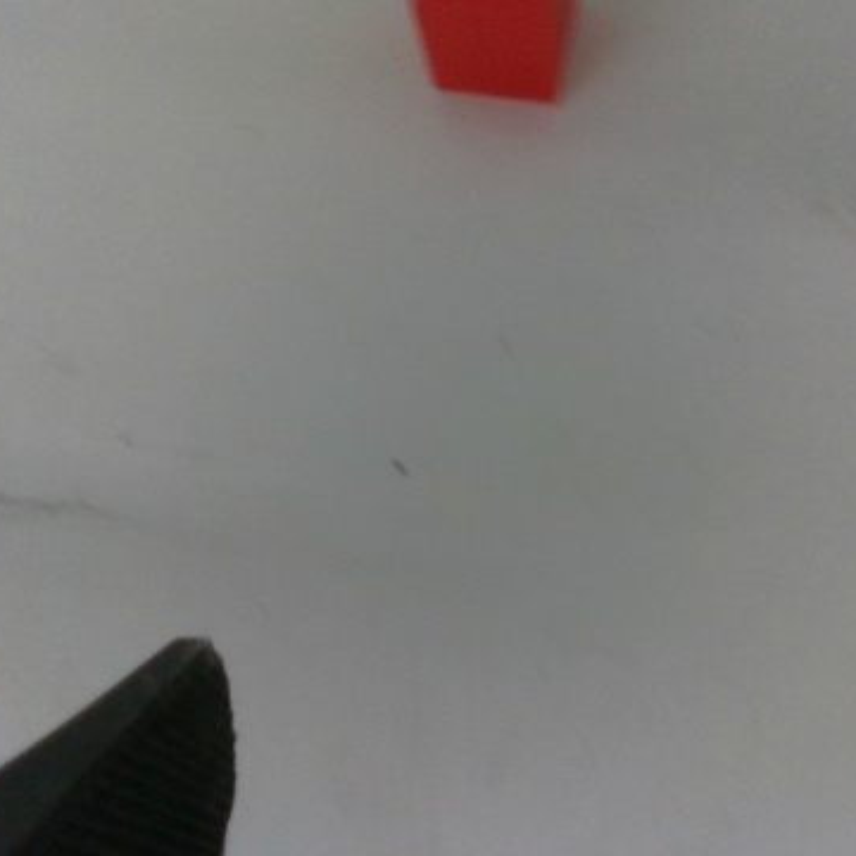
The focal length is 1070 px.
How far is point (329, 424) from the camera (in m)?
0.399
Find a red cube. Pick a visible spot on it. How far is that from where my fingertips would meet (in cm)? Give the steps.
Where the fingertips would meet: pixel (550, 722), depth ~ 11.9 cm
Red cube: pixel (495, 39), depth ~ 40.6 cm
Ahead = object depth - fingertip depth = 40.6 - 11.9 = 28.7 cm
Right of the fingertips ~ -0.3 cm
Down from the fingertips ~ -18.1 cm
Straight-line distance = sqrt(ahead**2 + right**2 + down**2) = sqrt(28.7**2 + (-0.3)**2 + (-18.1)**2) = 33.9 cm
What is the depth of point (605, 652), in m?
0.358
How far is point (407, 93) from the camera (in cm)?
45.0
